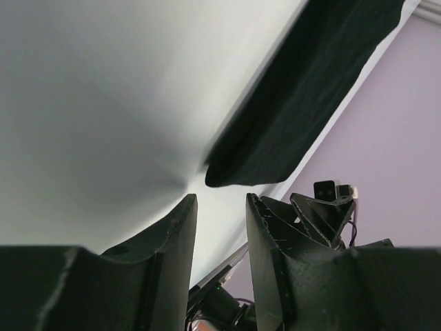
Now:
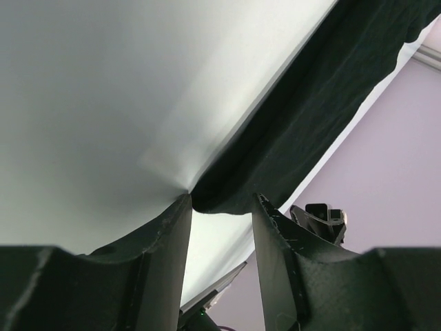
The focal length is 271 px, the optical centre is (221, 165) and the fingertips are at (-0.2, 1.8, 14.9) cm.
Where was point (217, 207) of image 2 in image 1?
[228, 179]
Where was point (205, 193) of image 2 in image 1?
[216, 168]
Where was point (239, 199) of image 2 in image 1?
[249, 170]
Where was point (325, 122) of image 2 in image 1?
[329, 86]
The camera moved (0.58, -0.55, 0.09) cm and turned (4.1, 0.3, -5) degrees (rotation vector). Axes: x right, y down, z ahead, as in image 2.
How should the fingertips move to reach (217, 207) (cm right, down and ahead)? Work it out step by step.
Same point in image 1: (228, 179)
Lens distortion: small
Corrected for the turn = (228, 179) rotated by (-4.1, -0.3, 5) degrees = (225, 199)
Shift in x = 225 - 217 = 8 px, too small to triangulate
Estimated depth ≈ 17.3 cm
Right of the camera = (x - centre x) × depth / focal length = (217 - 221) × 17.3 / 271 = -0.3 cm
Down from the camera = (y - centre y) × depth / focal length = (207 - 165) × 17.3 / 271 = 2.7 cm
From the fingertips = (right, down, depth) - fingertips = (-0.3, 2.7, 17.3) - (-0.2, 1.8, 14.9) = (-0.1, 0.9, 2.4) cm
Is that point where the fingertips would close? no
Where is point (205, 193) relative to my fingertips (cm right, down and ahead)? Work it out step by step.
Same point in image 1: (216, 168)
Lens distortion: small
Corrected for the turn = (216, 168) rotated by (-4.1, -0.3, 5) degrees = (213, 187)
Shift in x = 213 - 205 = 8 px, too small to triangulate
Estimated depth ≈ 16.6 cm
Right of the camera = (x - centre x) × depth / focal length = (205 - 221) × 16.6 / 271 = -1.0 cm
Down from the camera = (y - centre y) × depth / focal length = (193 - 165) × 16.6 / 271 = 1.7 cm
From the fingertips = (right, down, depth) - fingertips = (-1.0, 1.7, 16.6) - (-0.2, 1.8, 14.9) = (-0.8, -0.1, 1.7) cm
Is that point where the fingertips would close? maybe
